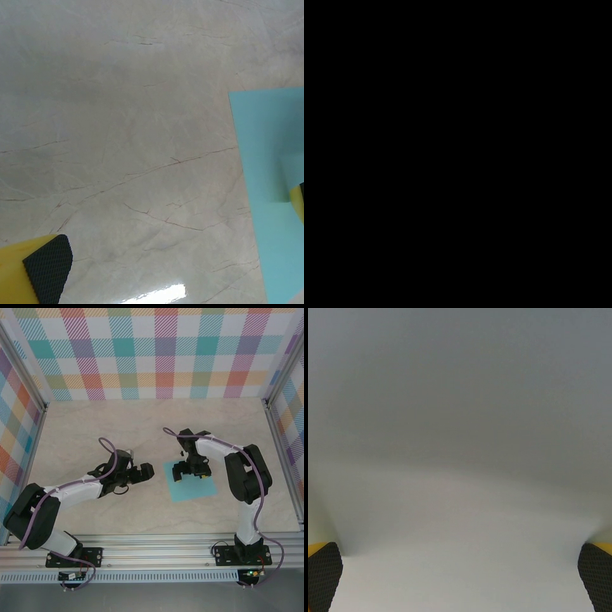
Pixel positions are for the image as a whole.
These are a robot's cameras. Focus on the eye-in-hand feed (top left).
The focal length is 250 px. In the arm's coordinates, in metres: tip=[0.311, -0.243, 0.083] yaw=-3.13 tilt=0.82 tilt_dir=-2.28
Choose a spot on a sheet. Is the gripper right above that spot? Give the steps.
Sheet: at (287, 159)
Spot straight below the gripper: (126, 224)
Error right in the picture ≈ 0.155 m
Error up in the picture ≈ 0.046 m
Picture right, in the arm's axes = (cos(yaw), sin(yaw)) = (cos(-3.13), sin(-3.13)) = (-1.000, -0.012)
Picture up, in the arm's axes = (-sin(yaw), cos(yaw)) = (0.012, -1.000)
Move = error right × picture right + error up × picture up = 0.155 × (-1.000, -0.012) + 0.046 × (0.012, -1.000) = (-0.154, -0.048) m
Target = tip + move = (0.311, -0.243) + (-0.154, -0.048) = (0.157, -0.291) m
Length of the move = √((-0.154)² + (-0.048)²) = 0.161 m
Lined up (within 0.02 m)? 0.161 ≥ 0.02, so no
